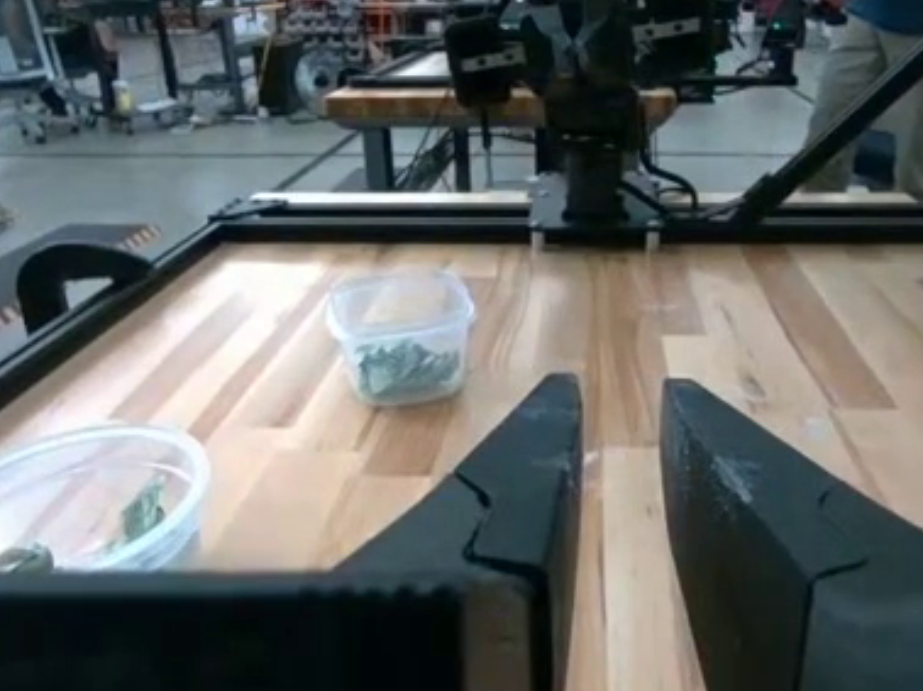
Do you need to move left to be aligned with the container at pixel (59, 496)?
yes

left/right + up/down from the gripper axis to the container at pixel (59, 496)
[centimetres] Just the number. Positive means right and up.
(-24.4, -16.4)

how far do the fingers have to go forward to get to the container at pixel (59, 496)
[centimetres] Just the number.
21.3

